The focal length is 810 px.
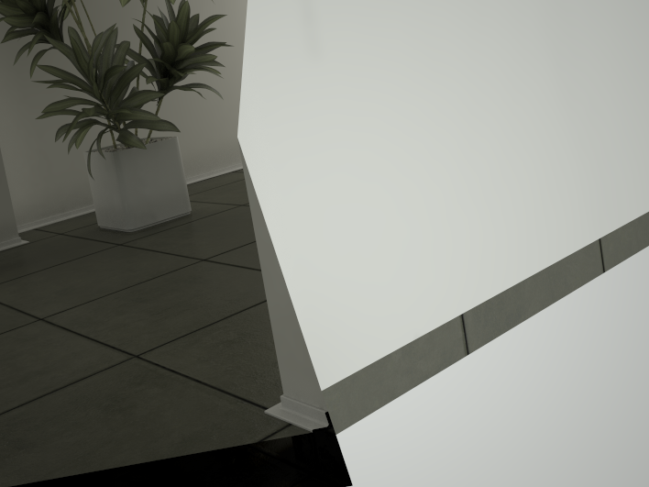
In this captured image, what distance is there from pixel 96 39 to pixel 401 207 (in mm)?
1835

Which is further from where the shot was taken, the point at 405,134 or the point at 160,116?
the point at 160,116

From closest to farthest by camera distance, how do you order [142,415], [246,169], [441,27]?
1. [246,169]
2. [142,415]
3. [441,27]

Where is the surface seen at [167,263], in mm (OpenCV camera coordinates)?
(-548, 69, 2847)

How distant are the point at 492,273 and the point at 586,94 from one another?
0.62 m

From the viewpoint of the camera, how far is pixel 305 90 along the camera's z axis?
157 cm

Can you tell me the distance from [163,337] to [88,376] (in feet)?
0.76

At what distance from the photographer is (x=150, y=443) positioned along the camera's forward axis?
5.12ft

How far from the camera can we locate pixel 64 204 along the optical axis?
4066 mm

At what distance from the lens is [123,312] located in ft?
7.81

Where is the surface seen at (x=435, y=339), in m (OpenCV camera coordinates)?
(0.25, 0.21, 1.87)

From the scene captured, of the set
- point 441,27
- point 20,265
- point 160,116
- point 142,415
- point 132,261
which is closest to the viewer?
point 142,415

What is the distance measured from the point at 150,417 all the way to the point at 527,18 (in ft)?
4.30

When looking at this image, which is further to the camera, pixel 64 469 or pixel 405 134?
pixel 405 134

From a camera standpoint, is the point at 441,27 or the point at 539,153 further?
the point at 539,153

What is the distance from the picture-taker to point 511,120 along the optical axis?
2.01 meters

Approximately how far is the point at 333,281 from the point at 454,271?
38 centimetres

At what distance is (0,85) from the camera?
12.4 ft

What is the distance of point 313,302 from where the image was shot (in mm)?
1625

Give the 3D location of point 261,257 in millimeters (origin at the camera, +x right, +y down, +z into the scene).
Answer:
(-117, 25, 1518)

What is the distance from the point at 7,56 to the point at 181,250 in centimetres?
158

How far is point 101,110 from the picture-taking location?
131 inches

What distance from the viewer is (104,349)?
2097 mm
